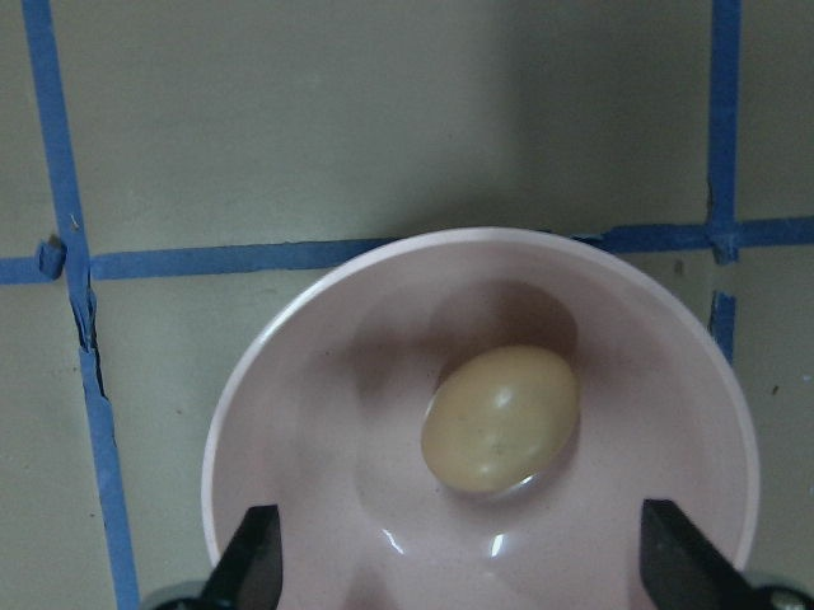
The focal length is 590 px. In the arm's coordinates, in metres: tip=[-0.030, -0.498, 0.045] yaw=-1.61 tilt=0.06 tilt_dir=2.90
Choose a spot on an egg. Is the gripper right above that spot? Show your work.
Egg: pixel (485, 439)
Going straight down, the gripper lands at: (450, 473)
Error right in the image ≈ 0.012 m
Error up in the image ≈ 0.012 m
Image right, in the arm's axes = (cos(yaw), sin(yaw)) = (cos(-1.61), sin(-1.61)) = (-0.039, -0.999)
Image up, in the arm's axes = (-sin(yaw), cos(yaw)) = (0.999, -0.039)
Move = error right · image right + error up · image up = 0.012 · (-0.039, -0.999) + 0.012 · (0.999, -0.039) = (0.012, -0.012) m
Goal = tip + move = (-0.030, -0.498) + (0.012, -0.012) = (-0.018, -0.510) m
Distance to move = √(0.012² + (-0.012)²) = 0.017 m
Lined up (within 0.02 m)? 0.017 < 0.02, so yes
